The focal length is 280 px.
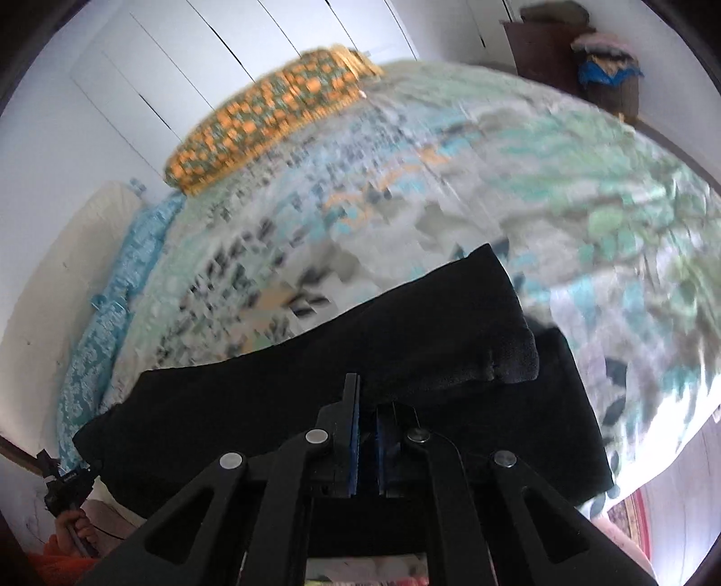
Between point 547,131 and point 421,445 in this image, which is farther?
point 547,131

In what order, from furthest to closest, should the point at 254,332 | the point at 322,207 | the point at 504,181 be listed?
the point at 322,207 > the point at 254,332 > the point at 504,181

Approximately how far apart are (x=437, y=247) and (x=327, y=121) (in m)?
0.743

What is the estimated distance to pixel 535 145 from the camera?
296mm

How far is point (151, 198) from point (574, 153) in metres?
2.653

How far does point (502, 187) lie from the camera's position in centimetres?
28.6

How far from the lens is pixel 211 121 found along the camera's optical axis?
0.797 metres

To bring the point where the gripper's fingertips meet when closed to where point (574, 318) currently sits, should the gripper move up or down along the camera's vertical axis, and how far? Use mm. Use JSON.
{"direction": "up", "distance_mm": 29}

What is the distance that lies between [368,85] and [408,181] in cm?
84.4

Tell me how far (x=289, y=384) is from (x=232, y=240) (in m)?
0.483

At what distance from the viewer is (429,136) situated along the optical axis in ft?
1.384

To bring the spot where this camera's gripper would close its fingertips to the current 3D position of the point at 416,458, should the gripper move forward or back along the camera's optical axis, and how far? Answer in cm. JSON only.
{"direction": "back", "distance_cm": 5.9}

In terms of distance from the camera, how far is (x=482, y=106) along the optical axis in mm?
408

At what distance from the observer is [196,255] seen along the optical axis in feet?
2.148

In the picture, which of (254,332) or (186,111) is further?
(186,111)

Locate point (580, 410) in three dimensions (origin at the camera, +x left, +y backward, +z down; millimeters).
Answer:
(-139, -130, 65)

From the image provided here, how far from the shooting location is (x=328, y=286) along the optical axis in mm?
334

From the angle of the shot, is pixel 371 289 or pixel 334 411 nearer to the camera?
pixel 334 411

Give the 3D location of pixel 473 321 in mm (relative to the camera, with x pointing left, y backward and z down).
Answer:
(-60, -144, 6)

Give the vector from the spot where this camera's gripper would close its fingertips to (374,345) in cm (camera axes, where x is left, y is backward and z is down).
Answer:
(-0.5, -4.7, -1.4)

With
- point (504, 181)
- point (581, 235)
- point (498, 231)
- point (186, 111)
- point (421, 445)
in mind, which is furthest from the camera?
point (186, 111)

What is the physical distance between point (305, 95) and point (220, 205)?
0.494m

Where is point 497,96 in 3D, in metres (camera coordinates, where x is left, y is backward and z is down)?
(-0.282, -0.409, -0.456)

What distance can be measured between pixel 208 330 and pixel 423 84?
85.8 centimetres

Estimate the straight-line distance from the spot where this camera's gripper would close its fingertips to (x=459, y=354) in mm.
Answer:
50

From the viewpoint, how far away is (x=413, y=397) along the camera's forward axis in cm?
14.3

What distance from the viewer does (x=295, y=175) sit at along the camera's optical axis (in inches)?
23.18
